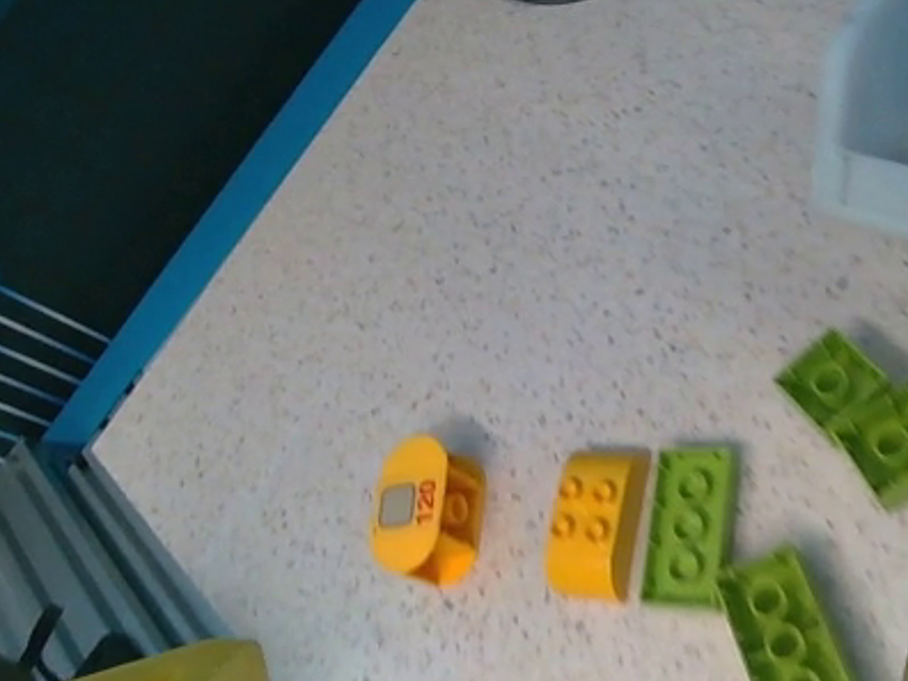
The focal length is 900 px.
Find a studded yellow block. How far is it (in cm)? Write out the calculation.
Pixel: (599, 496)
Opposite edges: (582, 597), (606, 452)
Apparent size = sqrt((606 - 582)^2 + (597 - 452)^2) = 147 px
Real size ≈ 6.0 cm
Distance = focal length * real size / apparent size = 900 * 6.0 / 147 = 36.7 cm
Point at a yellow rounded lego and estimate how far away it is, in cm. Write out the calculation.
Pixel: (432, 491)
Opposite edges: (416, 576), (442, 448)
Apparent size = sqrt((442 - 416)^2 + (576 - 448)^2) = 131 px
Real size ≈ 5.6 cm
Distance = focal length * real size / apparent size = 900 * 5.6 / 131 = 38.5 cm
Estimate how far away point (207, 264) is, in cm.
62.6
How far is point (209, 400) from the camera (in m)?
0.550
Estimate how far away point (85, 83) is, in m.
0.578
